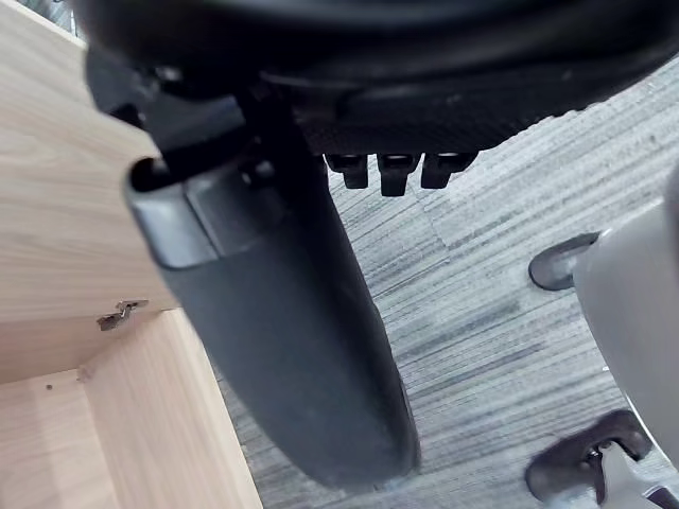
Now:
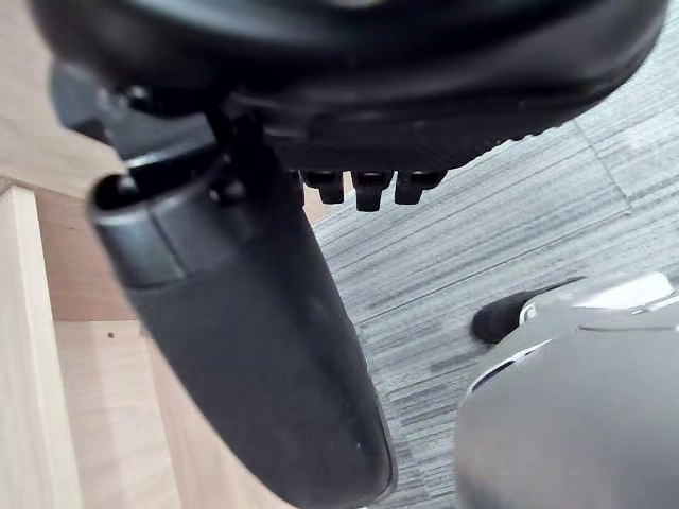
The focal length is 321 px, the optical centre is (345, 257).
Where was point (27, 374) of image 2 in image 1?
out of view
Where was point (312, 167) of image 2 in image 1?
on the gripper
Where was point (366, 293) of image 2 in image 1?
hidden
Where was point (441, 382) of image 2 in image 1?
hidden
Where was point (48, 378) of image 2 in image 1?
out of view
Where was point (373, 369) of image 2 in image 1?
hidden
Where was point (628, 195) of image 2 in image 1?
[447, 245]
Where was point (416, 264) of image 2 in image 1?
hidden
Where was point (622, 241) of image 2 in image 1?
[444, 285]
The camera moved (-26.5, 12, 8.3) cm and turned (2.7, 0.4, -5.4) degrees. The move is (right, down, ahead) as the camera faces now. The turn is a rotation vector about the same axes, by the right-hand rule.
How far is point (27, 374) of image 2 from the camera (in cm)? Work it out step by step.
Match in image 1: out of view, so can't triangulate
Depth by eye ≈ 25.5 cm
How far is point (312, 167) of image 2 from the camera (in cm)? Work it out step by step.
Match in image 1: it moves with the camera, so can't triangulate
Depth by eye ≈ 7.3 cm
